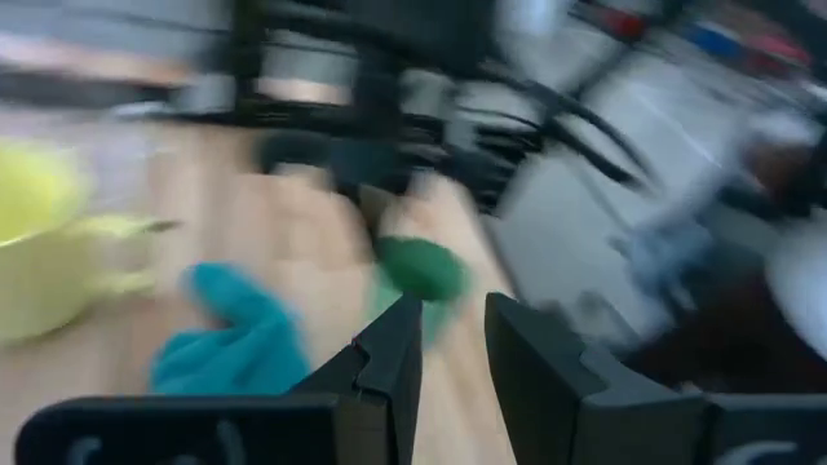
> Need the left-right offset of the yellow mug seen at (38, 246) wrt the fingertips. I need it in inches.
Left by 7.9 in.
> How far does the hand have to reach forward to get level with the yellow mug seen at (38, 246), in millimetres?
Approx. 95 mm.
